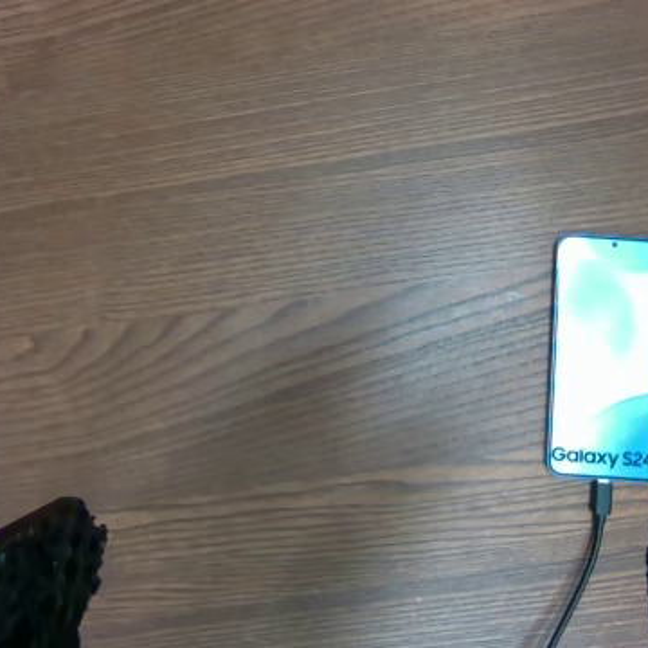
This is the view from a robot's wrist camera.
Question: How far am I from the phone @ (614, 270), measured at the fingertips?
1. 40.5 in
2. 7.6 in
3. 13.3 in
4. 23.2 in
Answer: 3.

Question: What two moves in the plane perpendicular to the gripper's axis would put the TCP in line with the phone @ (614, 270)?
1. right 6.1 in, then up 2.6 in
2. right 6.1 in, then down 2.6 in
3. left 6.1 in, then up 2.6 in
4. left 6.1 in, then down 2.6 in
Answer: 2.

